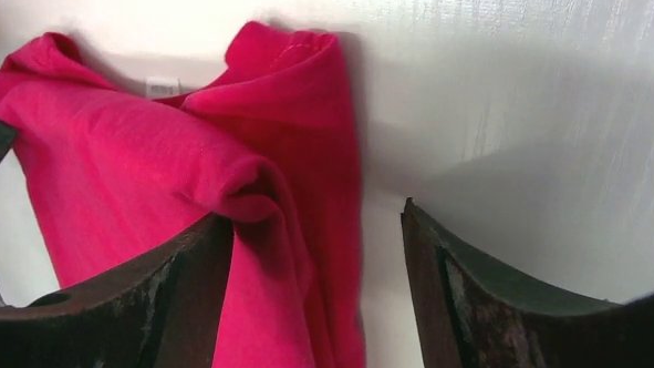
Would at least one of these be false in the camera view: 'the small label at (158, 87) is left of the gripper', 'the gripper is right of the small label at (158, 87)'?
No.
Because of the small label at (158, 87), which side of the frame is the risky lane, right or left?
Left.
